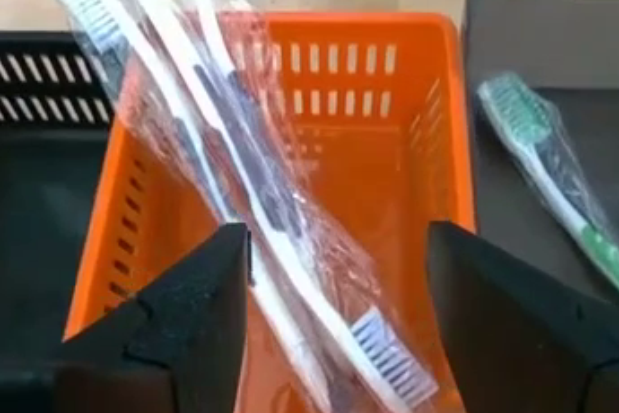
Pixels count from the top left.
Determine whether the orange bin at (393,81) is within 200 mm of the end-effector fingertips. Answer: yes
